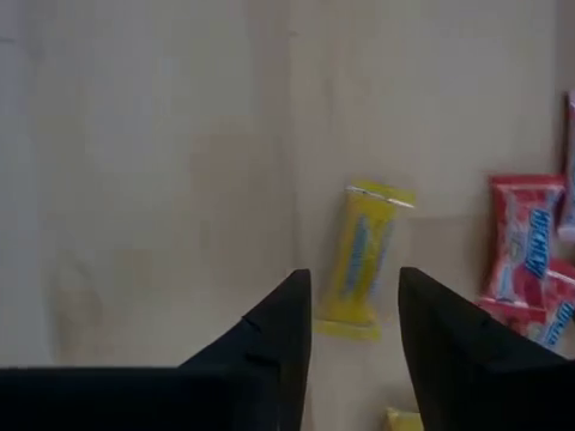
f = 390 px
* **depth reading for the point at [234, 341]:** 6.6 cm.
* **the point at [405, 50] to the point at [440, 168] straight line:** 4.8 cm.
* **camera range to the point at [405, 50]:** 14.8 cm.
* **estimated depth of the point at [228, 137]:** 14.5 cm.
